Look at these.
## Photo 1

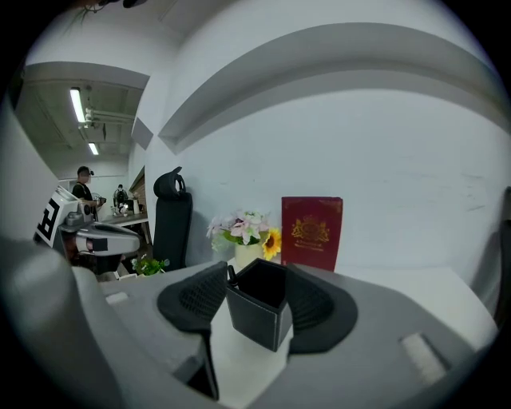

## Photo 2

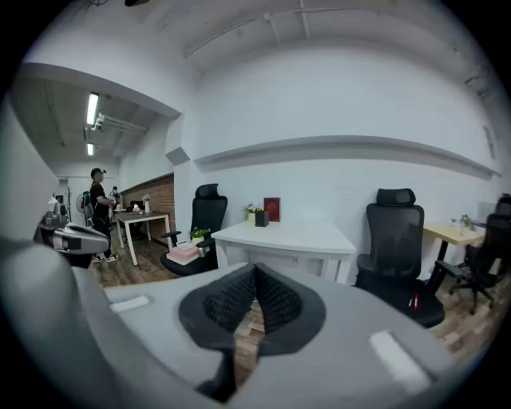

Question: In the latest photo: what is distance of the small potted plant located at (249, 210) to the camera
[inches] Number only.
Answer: 44.9

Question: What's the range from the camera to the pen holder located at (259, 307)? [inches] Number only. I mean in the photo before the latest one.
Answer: 4.4

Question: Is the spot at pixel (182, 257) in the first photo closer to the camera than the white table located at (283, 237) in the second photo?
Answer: yes

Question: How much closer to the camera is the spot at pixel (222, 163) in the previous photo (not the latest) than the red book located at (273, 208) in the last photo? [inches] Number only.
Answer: 21.4

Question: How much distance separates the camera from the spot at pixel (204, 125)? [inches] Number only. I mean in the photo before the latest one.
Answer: 23.9

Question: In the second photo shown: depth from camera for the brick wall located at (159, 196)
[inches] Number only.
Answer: 81.7

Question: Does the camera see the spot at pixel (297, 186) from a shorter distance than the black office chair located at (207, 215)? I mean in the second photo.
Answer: yes

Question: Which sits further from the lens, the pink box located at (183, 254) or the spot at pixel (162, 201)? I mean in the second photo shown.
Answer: spot at pixel (162, 201)

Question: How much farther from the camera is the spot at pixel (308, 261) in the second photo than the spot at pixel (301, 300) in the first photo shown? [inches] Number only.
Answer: 39.0

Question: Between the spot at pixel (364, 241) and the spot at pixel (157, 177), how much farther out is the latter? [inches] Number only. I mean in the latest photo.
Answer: 37.9

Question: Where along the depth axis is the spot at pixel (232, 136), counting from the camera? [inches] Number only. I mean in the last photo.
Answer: 44.9

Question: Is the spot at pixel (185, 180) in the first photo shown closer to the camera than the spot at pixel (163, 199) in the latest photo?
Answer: yes

